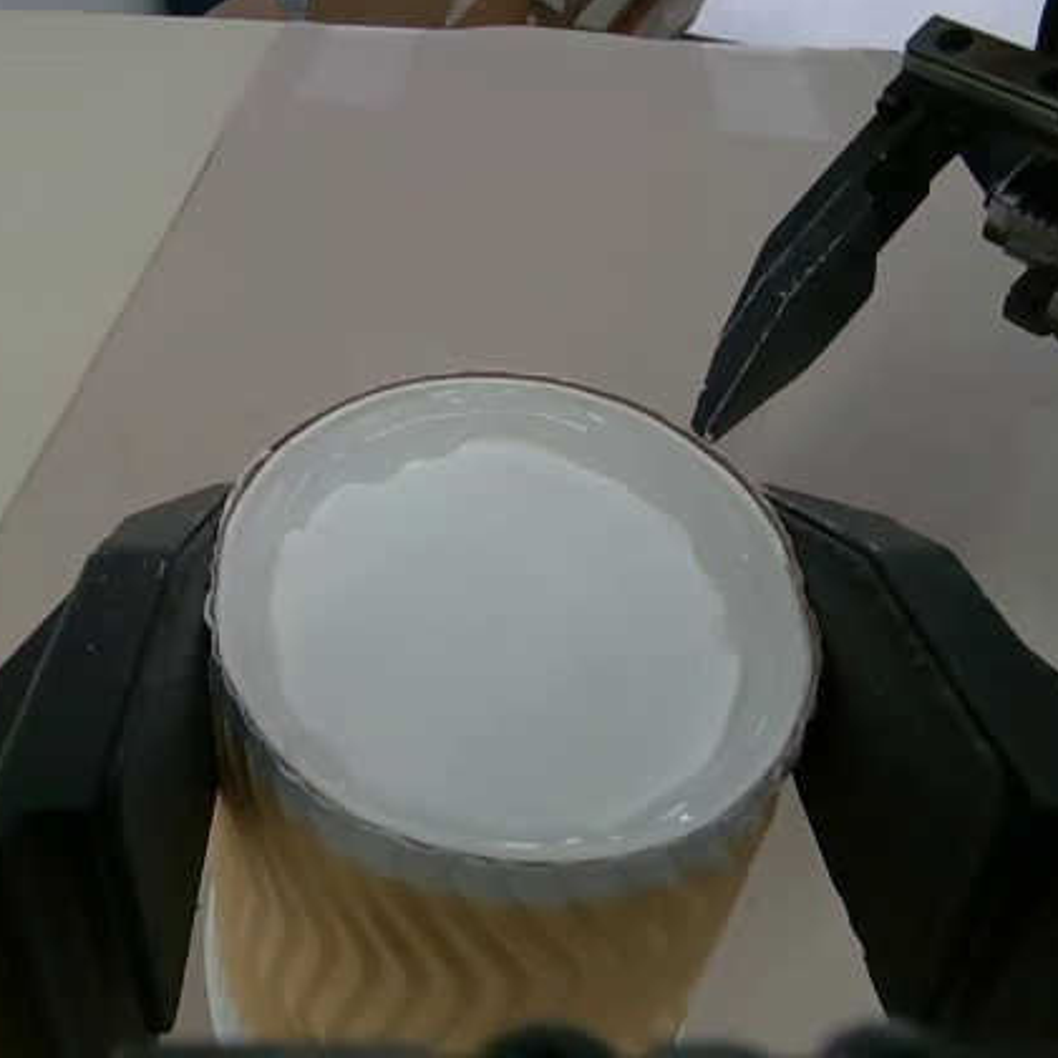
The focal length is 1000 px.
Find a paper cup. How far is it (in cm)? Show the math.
Position in the image: (510, 615)
Opposite edges: (218, 714), (807, 710)
Apparent span = √((807 - 218)² + (714 - 710)²) = 589 px
Real span ≈ 4.4 cm
Distance = focal length · real span / apparent span = 1000 · 4.4 / 589 = 7.5 cm
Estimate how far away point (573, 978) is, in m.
0.074
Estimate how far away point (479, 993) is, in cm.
7.4
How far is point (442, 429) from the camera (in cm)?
9.7
